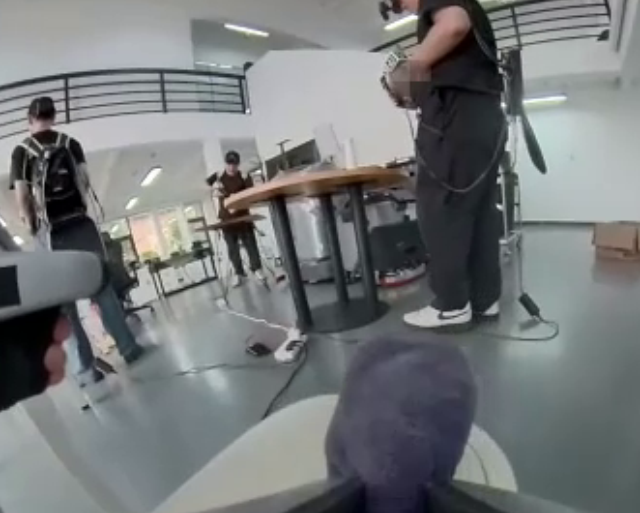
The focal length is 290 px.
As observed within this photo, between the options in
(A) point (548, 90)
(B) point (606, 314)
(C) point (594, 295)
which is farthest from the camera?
(A) point (548, 90)

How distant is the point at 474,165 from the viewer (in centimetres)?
104.4

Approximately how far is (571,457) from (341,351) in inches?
38.79

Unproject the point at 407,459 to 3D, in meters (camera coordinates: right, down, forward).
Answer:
(0.028, 0.070, 0.082)

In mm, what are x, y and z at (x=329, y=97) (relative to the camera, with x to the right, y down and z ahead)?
(66, -2286, 4210)

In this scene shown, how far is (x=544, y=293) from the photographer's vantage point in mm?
1371

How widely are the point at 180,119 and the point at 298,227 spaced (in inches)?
150.11

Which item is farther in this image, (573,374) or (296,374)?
(296,374)

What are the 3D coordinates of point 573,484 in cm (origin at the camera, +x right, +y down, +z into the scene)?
(49.9, 43.9, 32.1)

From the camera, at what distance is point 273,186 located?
4.128 ft

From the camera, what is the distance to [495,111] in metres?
1.016

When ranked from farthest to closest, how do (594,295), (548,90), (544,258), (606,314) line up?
(548,90) → (544,258) → (594,295) → (606,314)

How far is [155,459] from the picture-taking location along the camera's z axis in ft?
2.501

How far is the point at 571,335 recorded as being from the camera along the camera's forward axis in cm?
87.2

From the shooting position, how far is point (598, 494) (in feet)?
0.892

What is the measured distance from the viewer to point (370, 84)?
12.248 ft

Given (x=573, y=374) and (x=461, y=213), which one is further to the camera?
(x=461, y=213)

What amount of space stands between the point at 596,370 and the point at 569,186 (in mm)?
5038

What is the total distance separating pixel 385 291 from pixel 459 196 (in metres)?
1.108

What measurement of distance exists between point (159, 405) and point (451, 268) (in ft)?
4.598

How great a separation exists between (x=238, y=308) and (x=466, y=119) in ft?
7.238

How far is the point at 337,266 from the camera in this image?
6.444 ft

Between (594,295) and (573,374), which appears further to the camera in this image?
(594,295)
